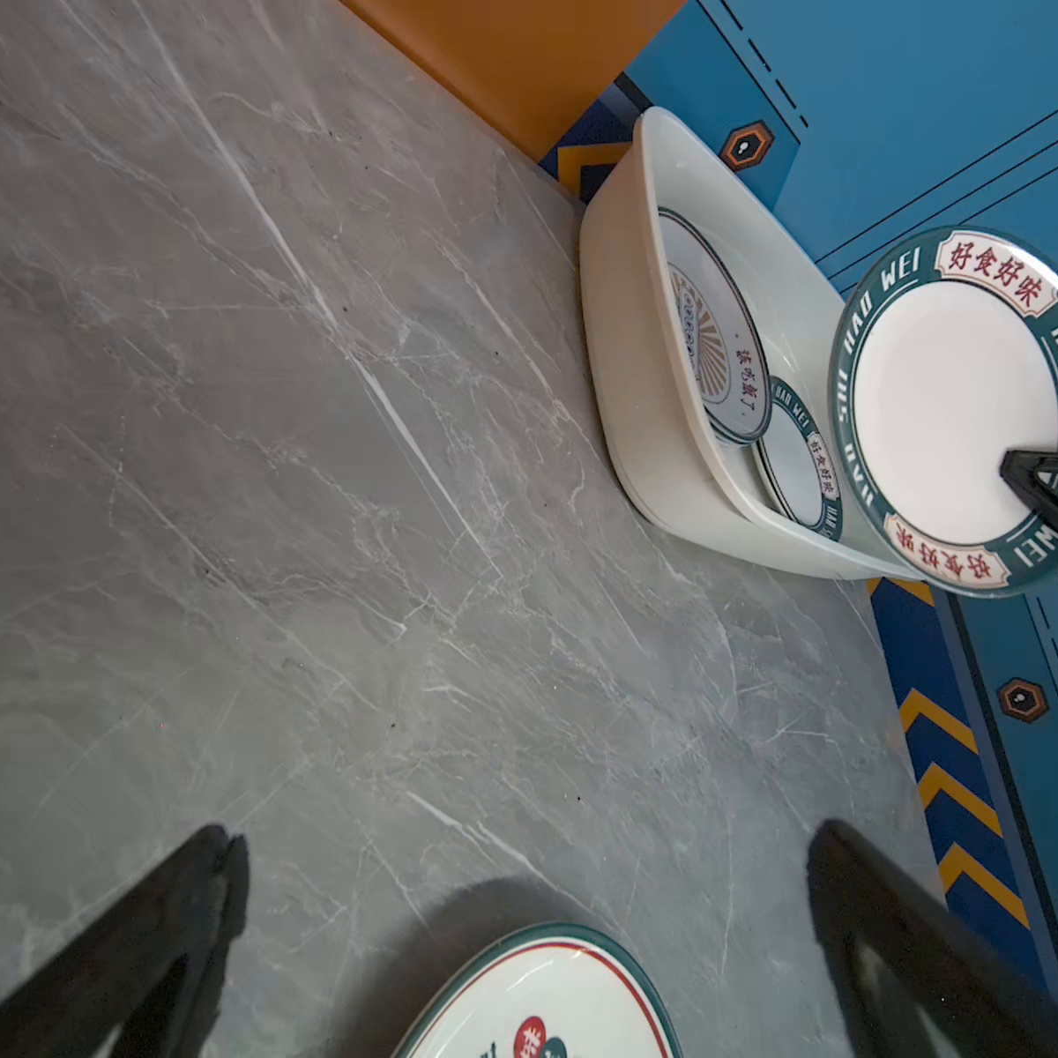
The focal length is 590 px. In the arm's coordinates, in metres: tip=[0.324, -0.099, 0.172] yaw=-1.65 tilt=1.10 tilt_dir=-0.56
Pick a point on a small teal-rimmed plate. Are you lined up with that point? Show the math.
Small teal-rimmed plate: at (555, 994)
Where the gripper would land if lowered vertically: (201, 843)
Gap right in the image ≈ 0.156 m
Gap up in the image ≈ -0.059 m
Image right, in the arm's axes = (cos(yaw), sin(yaw)) = (cos(-1.65), sin(-1.65)) = (-0.079, -0.997)
Image up, in the arm's axes = (-sin(yaw), cos(yaw)) = (0.997, -0.079)
Move = gap right * image right + gap up * image up = 0.156 * (-0.079, -0.997) + (-0.059) * (0.997, -0.079) = (-0.071, -0.151) m
New position = tip + move = (0.324, -0.099) + (-0.071, -0.151) = (0.253, -0.250) m
Length of the move = sqrt((-0.071)^2 + (-0.151)^2) = 0.167 m
Lined up (within 0.02 m)? 0.167 >= 0.02, so no
